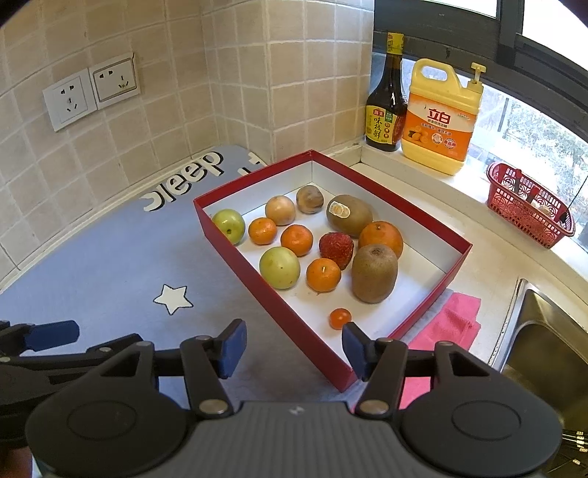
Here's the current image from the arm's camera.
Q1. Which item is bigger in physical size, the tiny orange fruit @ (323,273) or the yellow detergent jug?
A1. yellow detergent jug

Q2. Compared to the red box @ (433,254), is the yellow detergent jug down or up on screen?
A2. up

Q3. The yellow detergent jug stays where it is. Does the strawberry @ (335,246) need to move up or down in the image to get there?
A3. up

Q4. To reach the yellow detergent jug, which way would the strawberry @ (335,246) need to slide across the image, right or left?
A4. right

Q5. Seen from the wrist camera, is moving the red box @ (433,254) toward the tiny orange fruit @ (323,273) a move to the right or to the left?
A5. left

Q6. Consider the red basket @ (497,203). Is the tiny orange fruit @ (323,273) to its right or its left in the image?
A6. left

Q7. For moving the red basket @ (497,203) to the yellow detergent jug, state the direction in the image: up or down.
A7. up

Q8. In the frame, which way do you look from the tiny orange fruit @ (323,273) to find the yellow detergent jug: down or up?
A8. up

